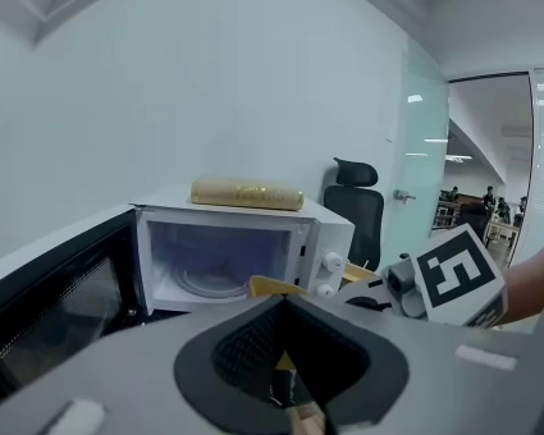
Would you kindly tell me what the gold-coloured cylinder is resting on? On top of the microwave.
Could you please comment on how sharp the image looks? The image looks somewhat soft and blurry, with little fine detail.
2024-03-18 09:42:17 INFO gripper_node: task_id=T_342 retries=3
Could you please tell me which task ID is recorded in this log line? T_342
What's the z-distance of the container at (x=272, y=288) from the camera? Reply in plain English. The camera is separated from the container at (x=272, y=288) by 12.1 inches.
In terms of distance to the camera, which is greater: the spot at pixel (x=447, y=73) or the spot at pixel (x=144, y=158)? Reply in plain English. Of the two, the spot at pixel (x=447, y=73) and the spot at pixel (x=144, y=158), the farther is the spot at pixel (x=447, y=73).
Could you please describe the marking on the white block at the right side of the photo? It has a black square with a blocky white pattern inside, like a printed visual tag.
